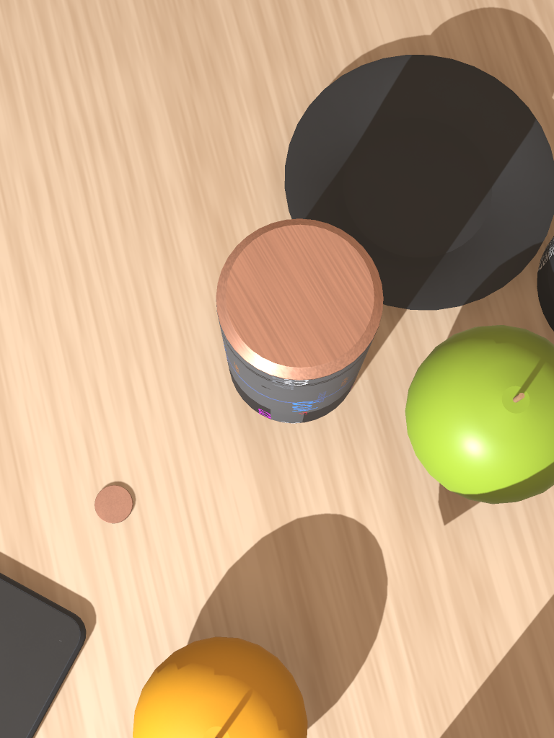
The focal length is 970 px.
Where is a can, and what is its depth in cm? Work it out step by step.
Location: (297, 317)
Edge pixels: (217, 285), (367, 351)
Size in the image = sqrt((367 - 217)^2 + (351 - 285)^2) = 164 px
True size ≈ 6.5 cm
Depth = focal length * true size / size in the image = 970 * 6.5 / 164 = 38.4 cm
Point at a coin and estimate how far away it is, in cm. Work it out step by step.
Location: (113, 504)
Edge pixels: (94, 504), (133, 504)
Size in the image = 133 - 94 = 39 px
True size ≈ 1.9 cm
Depth = focal length * true size / size in the image = 970 * 1.9 / 39 = 47.3 cm
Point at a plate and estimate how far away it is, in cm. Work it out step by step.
Location: (425, 176)
Edge pixels: (328, 86), (524, 268)
Size in the image = sqrt((524 - 328)^2 + (268 - 86)^2) = 267 px
True size ≈ 14.1 cm
Depth = focal length * true size / size in the image = 970 * 14.1 / 267 = 51.2 cm
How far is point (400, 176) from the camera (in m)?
0.51
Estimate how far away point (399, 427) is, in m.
0.49
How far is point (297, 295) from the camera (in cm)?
37.7
